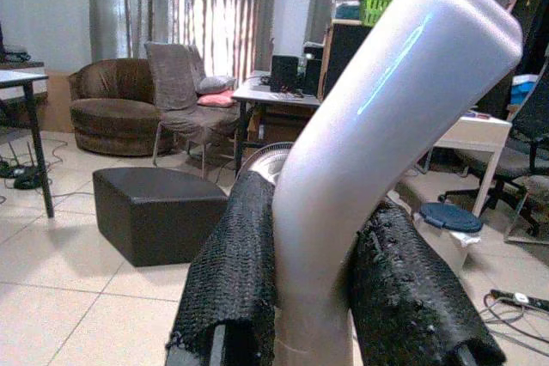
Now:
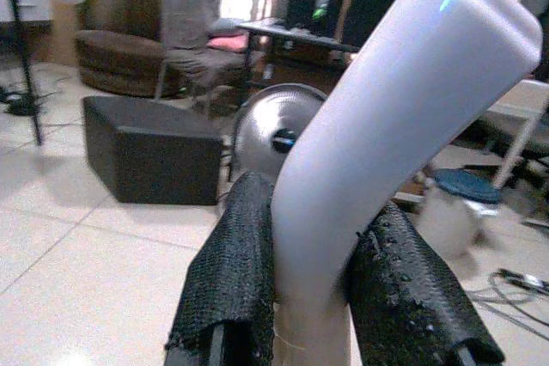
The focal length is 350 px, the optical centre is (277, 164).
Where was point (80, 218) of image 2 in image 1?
[102, 287]
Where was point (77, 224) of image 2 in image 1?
[100, 293]
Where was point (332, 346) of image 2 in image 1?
on the gripper
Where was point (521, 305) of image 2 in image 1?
[515, 323]
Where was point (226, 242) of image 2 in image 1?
on the gripper
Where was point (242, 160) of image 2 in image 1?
hidden
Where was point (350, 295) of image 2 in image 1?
on the gripper
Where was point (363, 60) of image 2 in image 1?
on the gripper
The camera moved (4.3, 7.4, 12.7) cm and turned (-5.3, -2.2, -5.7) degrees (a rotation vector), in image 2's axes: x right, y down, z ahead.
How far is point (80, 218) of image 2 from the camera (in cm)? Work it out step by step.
Match in image 1: (102, 287)
Lens distortion: small
With the camera's turn undone = (102, 287) rotated by (5.3, 2.2, 5.7) degrees = (113, 233)
Shift in x = 113 - 80 = 33 px
Pixels from centre = 113 - 277 = -164 px
Depth = (focal length * move right - pixels from centre * move ahead) / shift = (350 * 4.3 - (-164) * 12.7) / 33 = (1505 - (-2082.8)) / 33 = 3587.8 / 33 = 108.7 cm
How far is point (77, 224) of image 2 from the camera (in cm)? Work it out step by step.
Match in image 1: (100, 293)
Lens distortion: small
With the camera's turn undone = (100, 293) rotated by (5.3, 2.2, 5.7) degrees = (111, 239)
Shift in x = 111 - 77 = 34 px
Pixels from centre = 111 - 277 = -166 px
Depth = (focal length * move right - pixels from centre * move ahead) / shift = (350 * 4.3 - (-166) * 12.7) / 34 = (1505 - (-2108.2)) / 34 = 3613.2 / 34 = 106.3 cm
